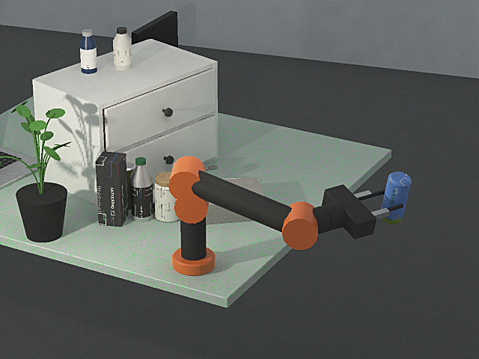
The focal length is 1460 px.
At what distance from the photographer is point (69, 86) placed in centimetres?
427.5

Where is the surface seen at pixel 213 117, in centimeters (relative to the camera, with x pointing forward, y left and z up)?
(450.5, 8.0, 19.1)

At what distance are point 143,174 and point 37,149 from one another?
31.5 cm

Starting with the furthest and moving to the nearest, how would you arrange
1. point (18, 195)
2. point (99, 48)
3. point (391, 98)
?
point (99, 48), point (391, 98), point (18, 195)

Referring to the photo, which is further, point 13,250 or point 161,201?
point 13,250

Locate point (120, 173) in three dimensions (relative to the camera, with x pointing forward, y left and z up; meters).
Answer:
(4.107, 0.336, 0.018)

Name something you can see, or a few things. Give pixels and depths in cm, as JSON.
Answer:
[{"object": "jar", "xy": [396, 196], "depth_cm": 379.0}]

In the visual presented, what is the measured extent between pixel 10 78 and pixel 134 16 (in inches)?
33.21

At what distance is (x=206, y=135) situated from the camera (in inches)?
177.32

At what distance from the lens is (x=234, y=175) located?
448.1 centimetres

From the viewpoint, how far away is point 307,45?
767.6cm

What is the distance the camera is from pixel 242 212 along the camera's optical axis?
3.740m

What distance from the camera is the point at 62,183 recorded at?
438.6cm

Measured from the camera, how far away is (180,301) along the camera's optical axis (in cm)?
543.5

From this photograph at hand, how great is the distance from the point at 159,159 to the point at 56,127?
12.61 inches

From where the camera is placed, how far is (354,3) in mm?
7497

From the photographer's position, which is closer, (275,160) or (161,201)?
(161,201)

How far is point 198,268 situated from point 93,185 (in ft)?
1.769
